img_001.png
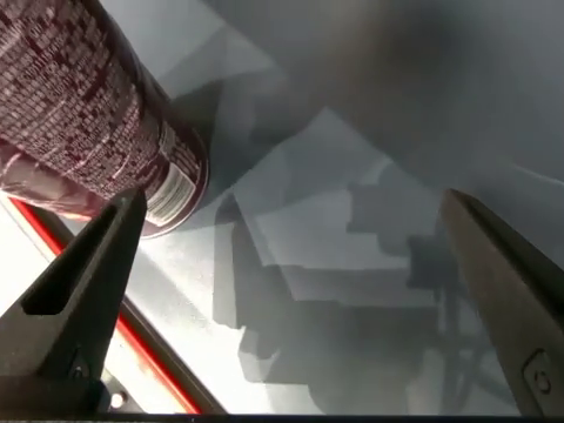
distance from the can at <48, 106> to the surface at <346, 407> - 17.1 cm
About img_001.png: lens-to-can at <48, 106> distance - 8.8 cm
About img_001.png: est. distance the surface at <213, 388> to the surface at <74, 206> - 11.2 cm
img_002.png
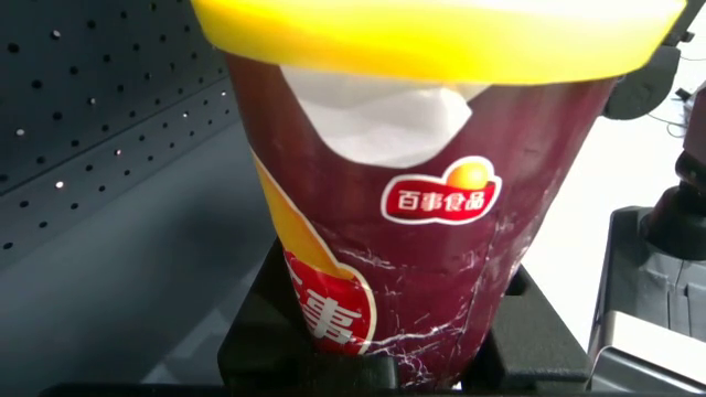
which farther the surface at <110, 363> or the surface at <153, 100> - the surface at <153, 100>
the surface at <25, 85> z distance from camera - 23.5 cm
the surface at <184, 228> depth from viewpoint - 30.5 cm
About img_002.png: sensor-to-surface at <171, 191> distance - 33.3 cm
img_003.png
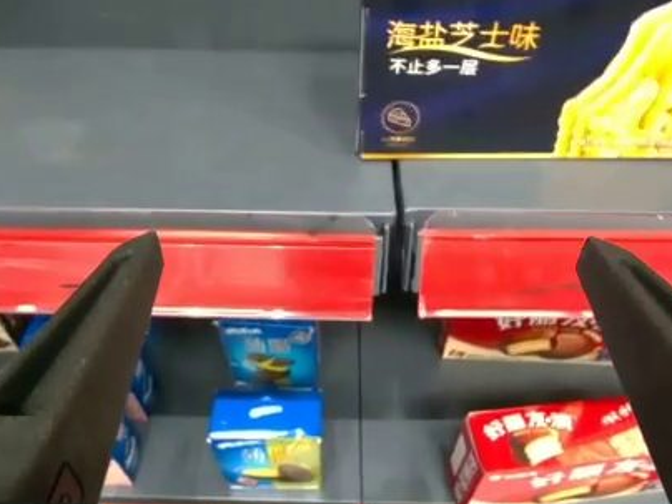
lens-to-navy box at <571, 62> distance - 21.5 cm
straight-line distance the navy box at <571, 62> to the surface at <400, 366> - 48.7 cm
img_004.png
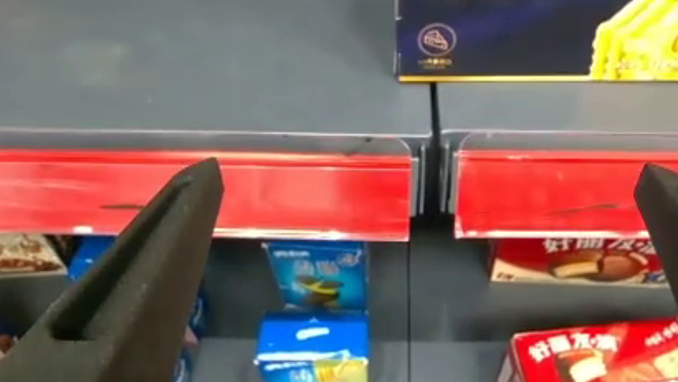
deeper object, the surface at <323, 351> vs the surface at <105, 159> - the surface at <323, 351>
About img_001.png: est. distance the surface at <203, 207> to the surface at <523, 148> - 17.0 cm
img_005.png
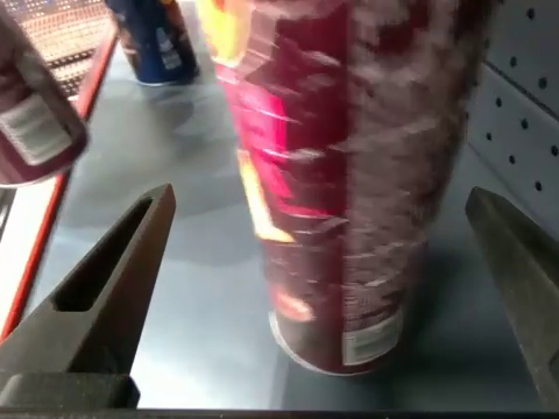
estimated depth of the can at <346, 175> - 8.3 cm
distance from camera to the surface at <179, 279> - 22.5 cm
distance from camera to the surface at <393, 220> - 9.5 cm
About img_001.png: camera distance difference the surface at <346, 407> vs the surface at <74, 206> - 5.0 cm
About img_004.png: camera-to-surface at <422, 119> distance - 23.4 cm
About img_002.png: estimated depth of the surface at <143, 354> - 23.3 cm
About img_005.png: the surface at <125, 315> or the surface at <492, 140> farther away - the surface at <492, 140>
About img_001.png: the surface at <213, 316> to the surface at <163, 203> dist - 6.4 cm
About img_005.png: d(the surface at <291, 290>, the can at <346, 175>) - 5.4 cm
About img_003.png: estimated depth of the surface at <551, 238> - 22.1 cm
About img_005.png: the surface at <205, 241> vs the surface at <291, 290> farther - the surface at <205, 241>
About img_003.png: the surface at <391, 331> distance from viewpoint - 68.2 cm
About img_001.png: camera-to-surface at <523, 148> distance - 20.2 cm
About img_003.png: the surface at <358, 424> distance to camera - 61.1 cm
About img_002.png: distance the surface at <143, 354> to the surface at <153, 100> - 21.1 cm
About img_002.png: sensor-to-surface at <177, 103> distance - 33.9 cm
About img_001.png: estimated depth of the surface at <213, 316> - 19.3 cm
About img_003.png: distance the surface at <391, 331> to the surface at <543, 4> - 51.9 cm
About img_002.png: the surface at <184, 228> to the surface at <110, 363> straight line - 11.2 cm
